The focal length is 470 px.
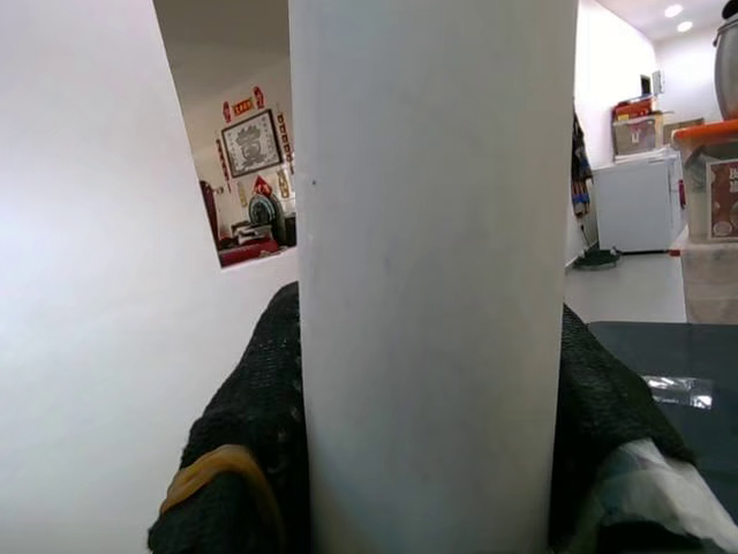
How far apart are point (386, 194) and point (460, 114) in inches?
0.54

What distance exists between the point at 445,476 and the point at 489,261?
2.6cm

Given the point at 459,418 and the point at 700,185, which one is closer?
the point at 459,418

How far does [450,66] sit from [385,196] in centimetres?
1.8

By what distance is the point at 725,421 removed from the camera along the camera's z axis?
0.462 m

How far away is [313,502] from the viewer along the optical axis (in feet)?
0.198

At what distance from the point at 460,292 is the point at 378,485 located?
25 mm

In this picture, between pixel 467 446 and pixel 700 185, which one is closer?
pixel 467 446

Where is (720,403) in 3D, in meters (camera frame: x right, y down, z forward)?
(0.372, 0.139, 0.490)

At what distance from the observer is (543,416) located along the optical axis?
58mm

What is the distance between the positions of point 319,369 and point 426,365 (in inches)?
0.54

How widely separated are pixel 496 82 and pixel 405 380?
1.50 inches

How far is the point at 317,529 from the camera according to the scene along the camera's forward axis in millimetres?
61

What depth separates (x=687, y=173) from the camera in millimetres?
978

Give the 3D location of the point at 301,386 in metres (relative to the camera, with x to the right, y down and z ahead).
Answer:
(-0.009, 0.016, 0.063)

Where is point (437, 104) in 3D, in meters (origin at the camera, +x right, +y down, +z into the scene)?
(0.008, -0.020, 0.056)

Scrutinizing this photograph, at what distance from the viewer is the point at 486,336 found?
0.054 meters

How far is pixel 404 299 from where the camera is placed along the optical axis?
0.053 metres

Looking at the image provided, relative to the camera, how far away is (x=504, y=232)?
55mm

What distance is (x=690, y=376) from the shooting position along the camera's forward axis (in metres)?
0.553

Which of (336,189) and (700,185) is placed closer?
(336,189)
